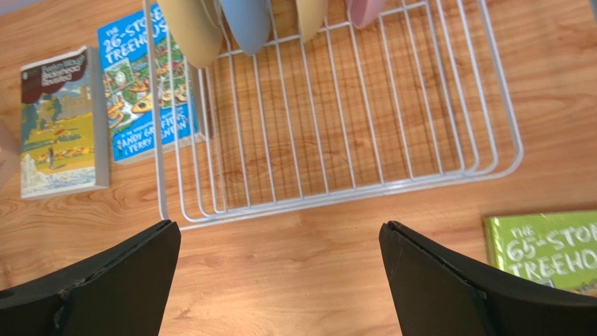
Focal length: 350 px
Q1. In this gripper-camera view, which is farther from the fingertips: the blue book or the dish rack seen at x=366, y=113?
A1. blue book

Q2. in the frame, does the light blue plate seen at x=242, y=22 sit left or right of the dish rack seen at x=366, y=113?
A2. left

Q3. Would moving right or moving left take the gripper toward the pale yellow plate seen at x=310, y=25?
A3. right

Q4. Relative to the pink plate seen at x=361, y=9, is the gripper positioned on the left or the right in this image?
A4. left

